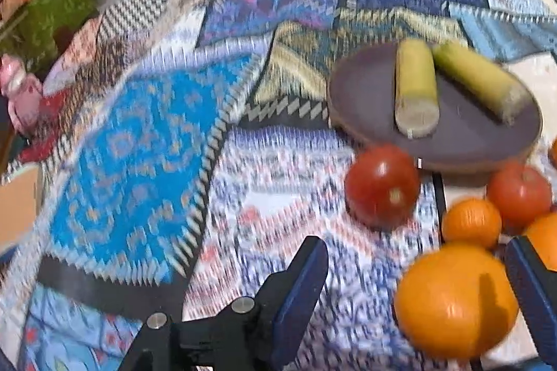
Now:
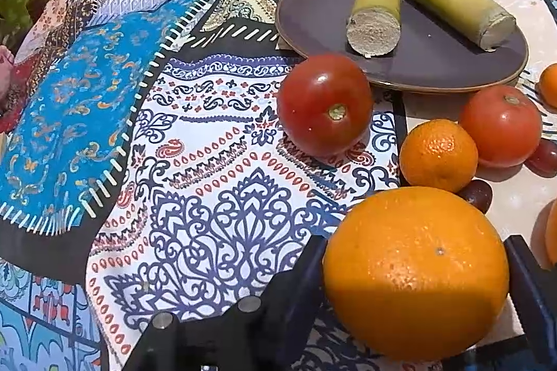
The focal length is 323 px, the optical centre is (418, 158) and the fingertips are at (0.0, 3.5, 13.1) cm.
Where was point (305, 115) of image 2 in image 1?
[368, 197]
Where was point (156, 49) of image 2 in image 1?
[215, 116]
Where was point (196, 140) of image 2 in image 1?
[270, 208]
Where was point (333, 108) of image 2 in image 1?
[392, 191]
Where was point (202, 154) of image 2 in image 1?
[277, 221]
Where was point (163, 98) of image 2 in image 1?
[232, 167]
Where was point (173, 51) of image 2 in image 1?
[233, 121]
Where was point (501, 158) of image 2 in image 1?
[519, 222]
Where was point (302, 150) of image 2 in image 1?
[362, 219]
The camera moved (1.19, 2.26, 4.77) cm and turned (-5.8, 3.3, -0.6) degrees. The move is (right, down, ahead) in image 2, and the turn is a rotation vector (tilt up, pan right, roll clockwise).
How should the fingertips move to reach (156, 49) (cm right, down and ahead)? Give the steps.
In image 1: (215, 116)
Lens distortion: too large to triangulate
Depth ~ 17.2 cm
Right of the camera ~ -19.8 cm
Down from the camera ~ -8.2 cm
From the fingertips = (right, down, depth) - fingertips = (-19.8, -8.2, 17.2) - (0.0, 3.5, 13.1) = (-19.8, -11.7, 4.1) cm
If I closed now, would that point be between the fingertips? no
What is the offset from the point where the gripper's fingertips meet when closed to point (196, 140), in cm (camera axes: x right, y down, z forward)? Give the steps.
In image 1: (270, 208)
Lens distortion: too large to triangulate
Depth ~ 14.7 cm
Right of the camera ~ -12.3 cm
Down from the camera ~ -1.0 cm
From the fingertips = (right, down, depth) - fingertips = (-12.3, -1.0, 14.7) - (0.0, 3.5, 13.1) = (-12.3, -4.5, 1.6) cm
If I closed now, would that point be between the fingertips? no
